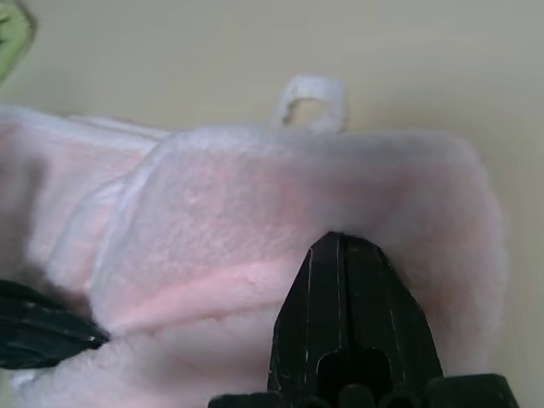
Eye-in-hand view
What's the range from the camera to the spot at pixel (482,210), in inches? 4.4 in
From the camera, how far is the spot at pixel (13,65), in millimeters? 359 mm
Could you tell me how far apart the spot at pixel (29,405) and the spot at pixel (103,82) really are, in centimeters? 20.0 cm
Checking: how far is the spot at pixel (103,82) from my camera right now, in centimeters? 28.2 cm
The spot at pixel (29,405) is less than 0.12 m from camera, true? no
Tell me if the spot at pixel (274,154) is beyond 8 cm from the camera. yes
